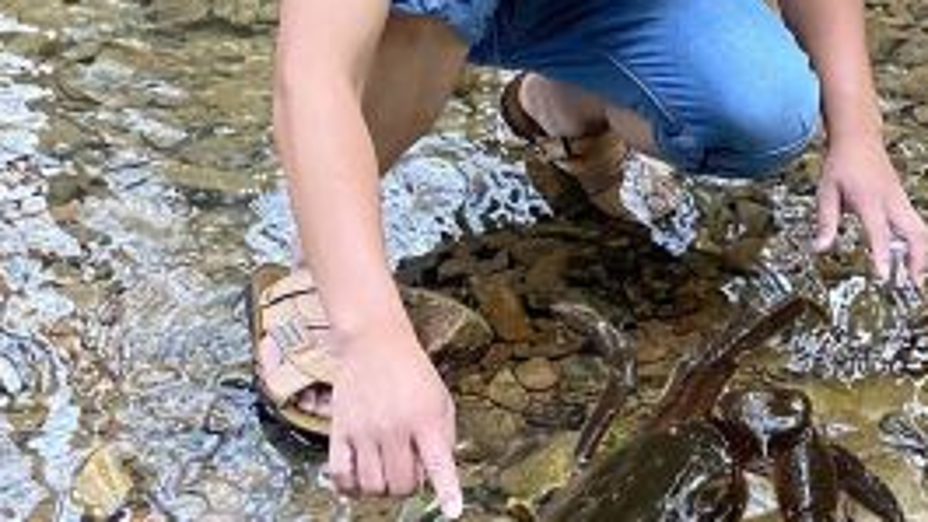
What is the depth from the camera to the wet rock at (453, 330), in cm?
317.4
